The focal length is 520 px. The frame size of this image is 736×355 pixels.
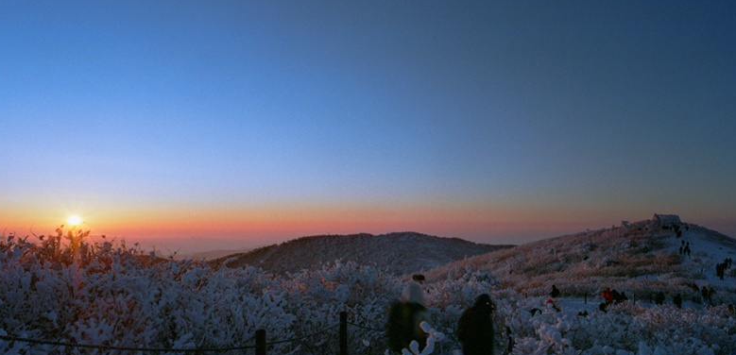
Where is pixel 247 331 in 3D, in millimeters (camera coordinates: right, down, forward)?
(-1873, 2454, 8133)

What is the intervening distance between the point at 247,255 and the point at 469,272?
89.6 feet

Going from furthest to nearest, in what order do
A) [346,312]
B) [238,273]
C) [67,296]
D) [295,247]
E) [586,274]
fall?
[295,247]
[586,274]
[238,273]
[346,312]
[67,296]

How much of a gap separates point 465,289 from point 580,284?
10653 mm

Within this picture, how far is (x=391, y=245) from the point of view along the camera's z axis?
48.7m

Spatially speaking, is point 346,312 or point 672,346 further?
point 346,312

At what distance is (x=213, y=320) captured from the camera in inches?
306

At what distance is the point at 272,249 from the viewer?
49815 millimetres

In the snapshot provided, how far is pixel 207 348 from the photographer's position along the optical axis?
6655mm

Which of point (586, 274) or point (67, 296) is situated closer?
point (67, 296)

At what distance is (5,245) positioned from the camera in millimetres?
8306

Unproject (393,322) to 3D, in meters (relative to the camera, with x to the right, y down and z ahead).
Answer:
(0.47, 2.57, 8.94)

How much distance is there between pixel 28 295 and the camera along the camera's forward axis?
708cm

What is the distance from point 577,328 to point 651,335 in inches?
73.8

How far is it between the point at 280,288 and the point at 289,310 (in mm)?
719

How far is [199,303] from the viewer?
7875mm

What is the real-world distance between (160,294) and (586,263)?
27800mm

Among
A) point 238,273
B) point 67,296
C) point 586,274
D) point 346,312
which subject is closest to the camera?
point 67,296

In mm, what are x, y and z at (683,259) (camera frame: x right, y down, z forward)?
(17786, 4661, 27956)

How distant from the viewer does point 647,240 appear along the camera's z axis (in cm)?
3435

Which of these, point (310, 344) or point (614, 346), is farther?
point (310, 344)

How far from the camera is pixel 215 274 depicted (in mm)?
9710

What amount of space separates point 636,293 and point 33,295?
1883 cm
